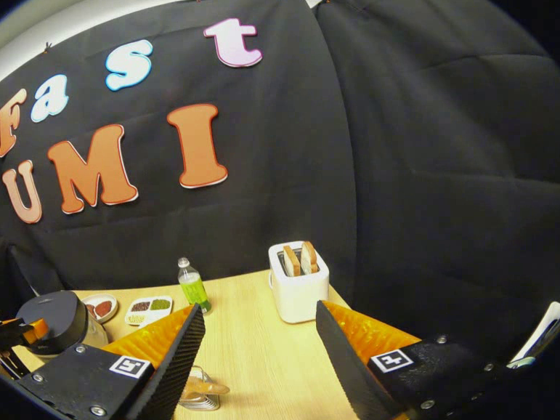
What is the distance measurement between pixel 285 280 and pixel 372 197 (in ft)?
1.657

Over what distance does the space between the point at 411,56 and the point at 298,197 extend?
695 millimetres

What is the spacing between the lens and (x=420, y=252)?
0.639 metres

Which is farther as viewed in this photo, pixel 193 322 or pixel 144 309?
pixel 144 309

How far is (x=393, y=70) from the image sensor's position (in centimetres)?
54.8

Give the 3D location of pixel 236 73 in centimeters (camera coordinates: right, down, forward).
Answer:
(-13.8, -54.1, 67.2)

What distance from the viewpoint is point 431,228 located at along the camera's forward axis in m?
0.596

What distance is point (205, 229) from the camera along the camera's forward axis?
0.799 metres

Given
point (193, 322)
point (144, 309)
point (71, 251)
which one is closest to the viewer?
point (193, 322)

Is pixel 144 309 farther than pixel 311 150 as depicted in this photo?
No

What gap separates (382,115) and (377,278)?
673mm

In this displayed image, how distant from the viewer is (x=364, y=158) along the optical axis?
2.572 feet

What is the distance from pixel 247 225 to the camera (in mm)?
830

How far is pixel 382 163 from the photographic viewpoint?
0.718 metres

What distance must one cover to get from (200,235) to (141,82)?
2.219 feet

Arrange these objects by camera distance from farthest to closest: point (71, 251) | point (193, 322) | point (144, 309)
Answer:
point (71, 251) → point (144, 309) → point (193, 322)

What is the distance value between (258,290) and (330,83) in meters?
0.883

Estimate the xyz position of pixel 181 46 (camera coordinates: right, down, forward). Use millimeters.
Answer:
(-335, -677, 580)

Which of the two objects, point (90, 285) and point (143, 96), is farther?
point (90, 285)

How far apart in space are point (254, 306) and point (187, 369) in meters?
0.577

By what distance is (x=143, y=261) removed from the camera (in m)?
0.766

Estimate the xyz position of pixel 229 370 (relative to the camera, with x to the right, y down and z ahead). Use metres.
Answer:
(-0.094, 0.393, 0.377)

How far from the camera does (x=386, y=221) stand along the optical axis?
751 millimetres
